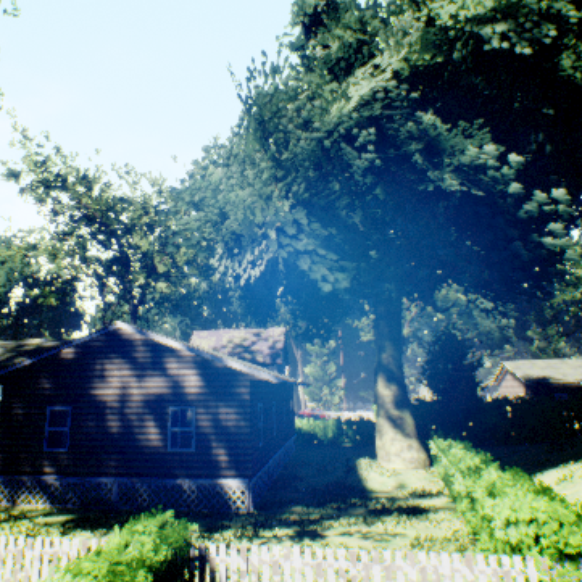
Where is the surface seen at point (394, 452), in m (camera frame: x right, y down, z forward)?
(4.85, 7.66, 27.31)

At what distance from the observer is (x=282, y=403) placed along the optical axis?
31619 mm

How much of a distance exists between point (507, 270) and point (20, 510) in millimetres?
20090

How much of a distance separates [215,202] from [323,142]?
7179 millimetres

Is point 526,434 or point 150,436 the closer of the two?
point 150,436

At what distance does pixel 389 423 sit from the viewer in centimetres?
2777

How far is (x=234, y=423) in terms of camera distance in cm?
1973

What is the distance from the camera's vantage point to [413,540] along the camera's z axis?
15848 millimetres

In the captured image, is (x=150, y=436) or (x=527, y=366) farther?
(x=527, y=366)

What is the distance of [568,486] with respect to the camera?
18.7 meters

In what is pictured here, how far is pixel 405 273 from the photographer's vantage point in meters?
22.9

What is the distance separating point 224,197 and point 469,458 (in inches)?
592

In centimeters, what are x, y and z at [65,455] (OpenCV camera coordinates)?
(-874, 619, 2000)

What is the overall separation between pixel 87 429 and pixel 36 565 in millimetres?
10243

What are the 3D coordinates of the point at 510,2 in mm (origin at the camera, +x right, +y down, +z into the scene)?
(7478, -9975, 17398)

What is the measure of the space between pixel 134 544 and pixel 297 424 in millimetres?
35463

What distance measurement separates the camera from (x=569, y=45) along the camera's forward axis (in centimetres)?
1936

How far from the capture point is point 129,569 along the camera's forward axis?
7.41 metres

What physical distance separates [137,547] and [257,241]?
18.0 meters

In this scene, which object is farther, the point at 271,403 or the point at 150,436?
the point at 271,403

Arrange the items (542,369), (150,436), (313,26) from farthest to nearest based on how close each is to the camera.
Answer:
(542,369)
(313,26)
(150,436)

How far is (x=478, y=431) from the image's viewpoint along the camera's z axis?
4245 cm

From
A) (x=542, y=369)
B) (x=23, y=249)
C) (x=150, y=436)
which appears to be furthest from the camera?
(x=542, y=369)
